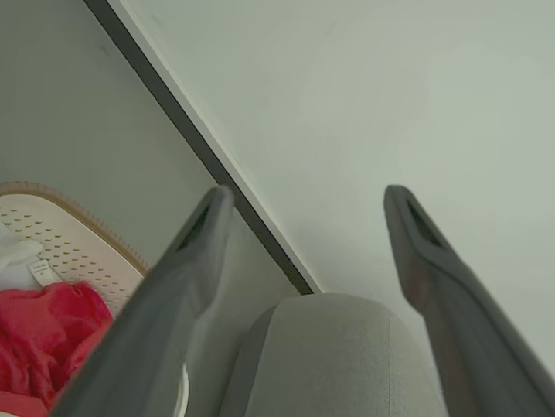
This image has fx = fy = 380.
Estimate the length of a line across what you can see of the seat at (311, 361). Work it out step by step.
Actual size: about 33.7 cm
Opposite edges: (236, 361), (423, 361)
Apparent size = 423 - 236 = 187 px
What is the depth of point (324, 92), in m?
0.680
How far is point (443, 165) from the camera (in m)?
0.730
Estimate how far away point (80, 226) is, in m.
0.392
